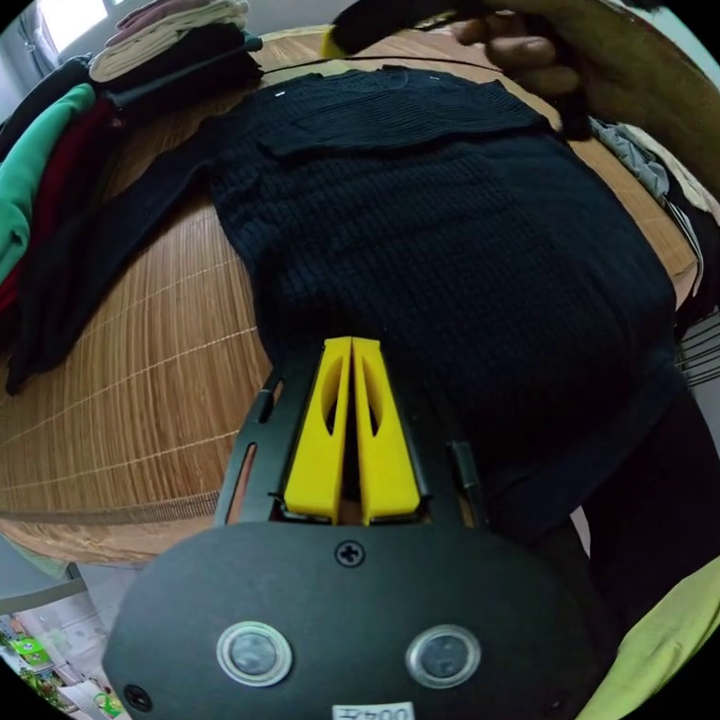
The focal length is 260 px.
Work out how far pixel [366, 287] is from the camera's viewpoint. Report lengths in centimetres. Round it. -> 21 centimetres.
how far is pixel [536, 338] from pixel [553, 373] in real life
Report lengths in centimetres. Round it. -> 3 centimetres.
What's the depth to pixel [536, 398]? Report lengths in centimetres. Round it. -> 19 centimetres.
What's the z-distance of pixel [238, 374] from the camera? Report lengths in centimetres. Round it. -> 20 centimetres.
Where along the depth axis is pixel [536, 338], counting from the camera? Report lengths in centimetres. Round it. -> 20 centimetres.
Camera distance of pixel [208, 333]? Report lengths in centimetres. Round it. -> 21 centimetres.
how far is it pixel [251, 304] to pixel [366, 287]
Report lengths in centimetres. Round it. -> 11 centimetres.
Straight-line distance, pixel [536, 398] to pixel [238, 374]? Report lengths in centimetres. Round it. -> 25 centimetres.
